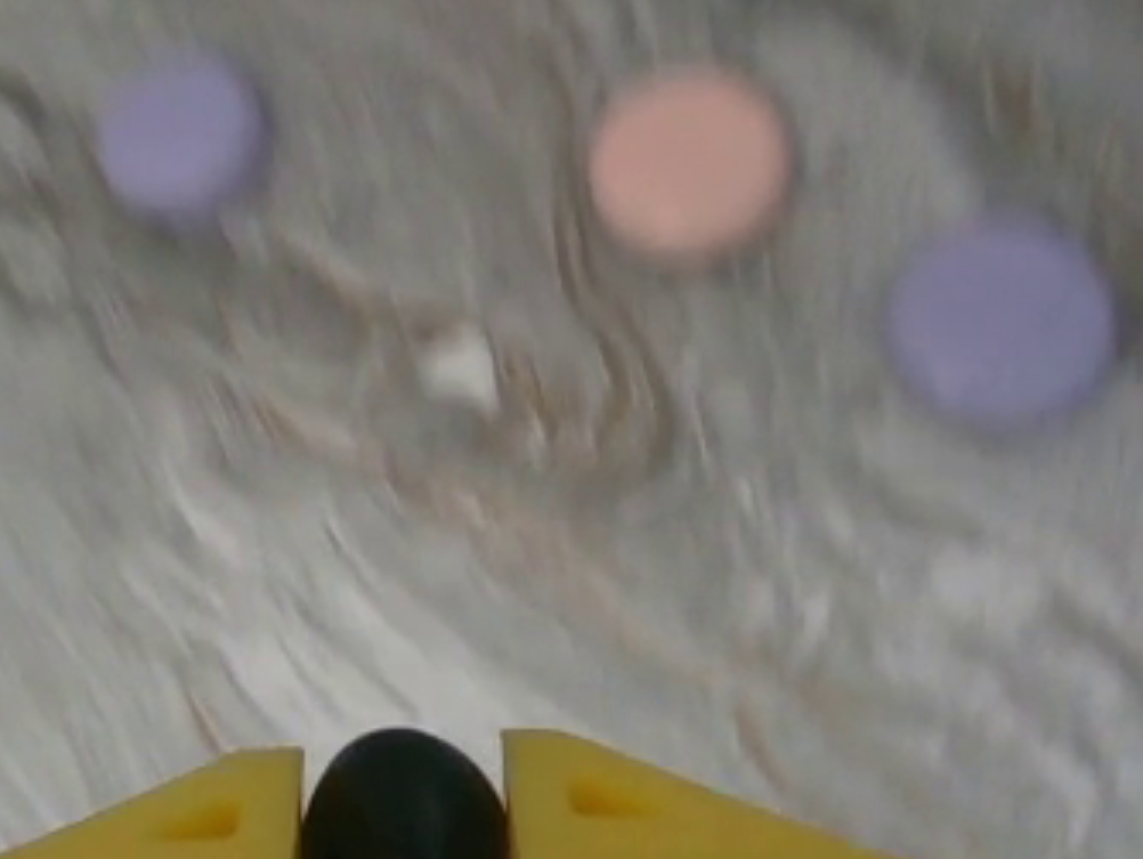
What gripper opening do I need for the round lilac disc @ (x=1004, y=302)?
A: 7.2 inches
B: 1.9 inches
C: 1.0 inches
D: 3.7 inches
B: 1.9 inches
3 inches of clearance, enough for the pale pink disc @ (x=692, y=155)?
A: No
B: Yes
B: Yes
